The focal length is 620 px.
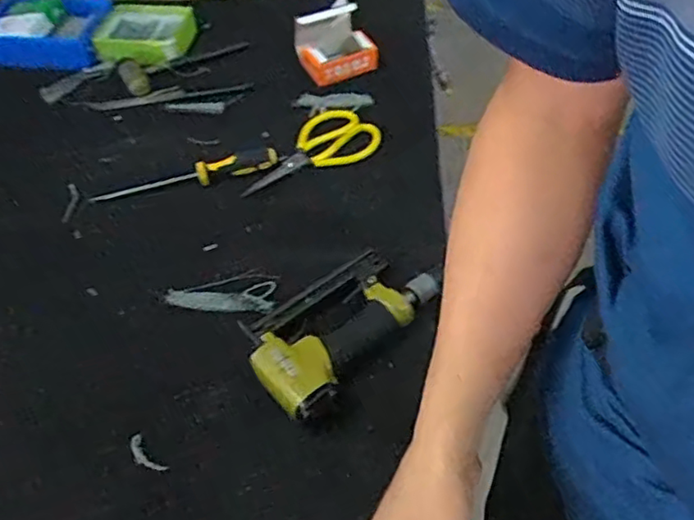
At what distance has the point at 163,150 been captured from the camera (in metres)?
0.941

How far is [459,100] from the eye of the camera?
4.185 ft

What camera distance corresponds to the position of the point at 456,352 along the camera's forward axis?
42.1 cm

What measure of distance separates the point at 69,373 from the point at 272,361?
0.208 meters

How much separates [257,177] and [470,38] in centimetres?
59.7

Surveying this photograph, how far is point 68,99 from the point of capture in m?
0.969

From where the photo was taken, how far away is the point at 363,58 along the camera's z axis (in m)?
0.955

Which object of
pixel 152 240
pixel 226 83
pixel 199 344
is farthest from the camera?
pixel 226 83

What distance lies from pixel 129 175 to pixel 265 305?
399mm

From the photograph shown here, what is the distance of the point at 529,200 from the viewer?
0.396 m

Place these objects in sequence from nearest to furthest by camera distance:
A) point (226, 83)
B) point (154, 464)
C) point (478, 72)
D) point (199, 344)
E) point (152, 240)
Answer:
1. point (154, 464)
2. point (199, 344)
3. point (152, 240)
4. point (226, 83)
5. point (478, 72)

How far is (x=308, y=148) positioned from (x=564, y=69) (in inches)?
21.42

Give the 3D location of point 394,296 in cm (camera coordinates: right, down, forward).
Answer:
(5.2, 4.0, 67.2)

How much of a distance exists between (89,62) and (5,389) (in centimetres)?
60.0

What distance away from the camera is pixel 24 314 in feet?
2.225

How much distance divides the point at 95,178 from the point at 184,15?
1.154 ft

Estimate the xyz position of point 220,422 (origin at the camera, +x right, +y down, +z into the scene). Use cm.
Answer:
(-12.5, 16.0, 61.0)

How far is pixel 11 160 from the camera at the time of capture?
86.4cm

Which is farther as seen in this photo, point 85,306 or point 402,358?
point 85,306

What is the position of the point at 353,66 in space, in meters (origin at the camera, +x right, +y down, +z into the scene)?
(0.011, -0.298, 0.956)

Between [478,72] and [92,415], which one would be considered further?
[478,72]

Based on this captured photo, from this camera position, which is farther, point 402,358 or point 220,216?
point 220,216

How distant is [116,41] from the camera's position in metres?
0.996
